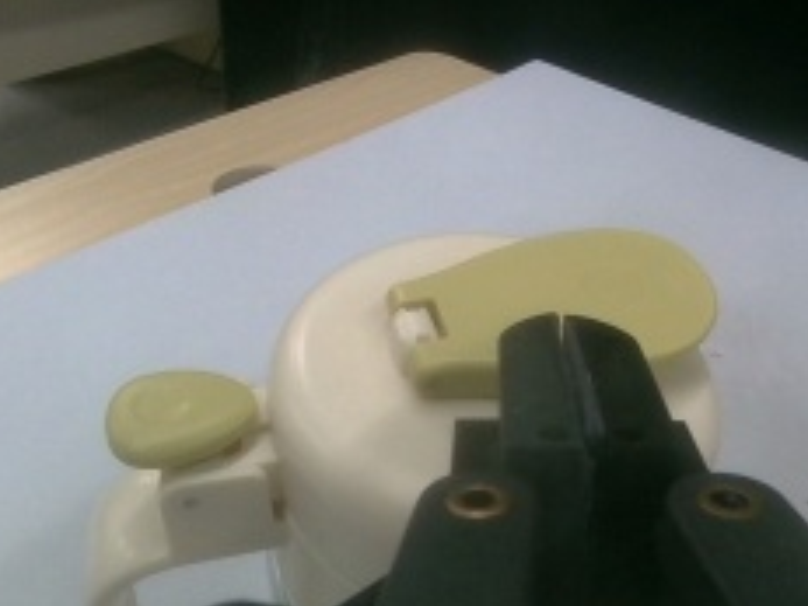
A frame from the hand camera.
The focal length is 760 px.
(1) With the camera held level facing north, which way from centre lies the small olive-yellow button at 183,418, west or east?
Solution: west
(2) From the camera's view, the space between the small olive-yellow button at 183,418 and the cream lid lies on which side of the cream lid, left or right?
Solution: left
